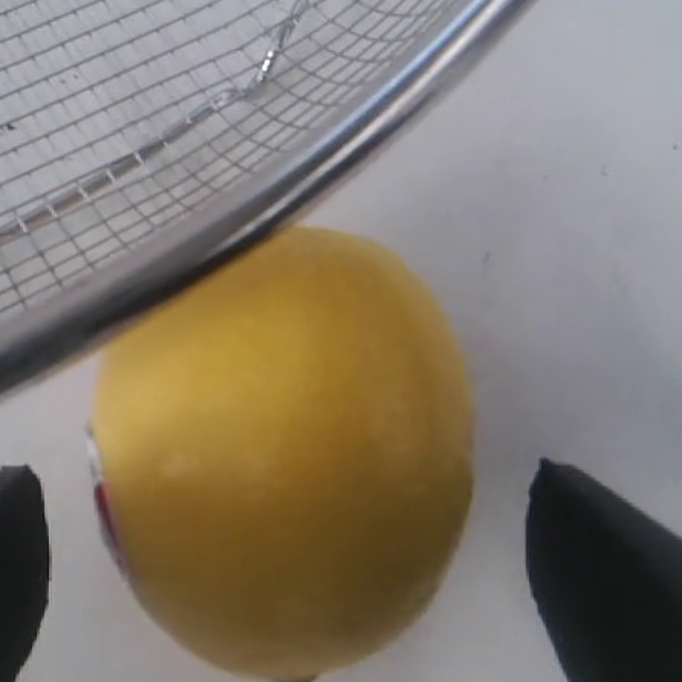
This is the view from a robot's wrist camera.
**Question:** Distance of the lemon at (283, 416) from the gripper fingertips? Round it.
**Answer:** Approximately 3 cm

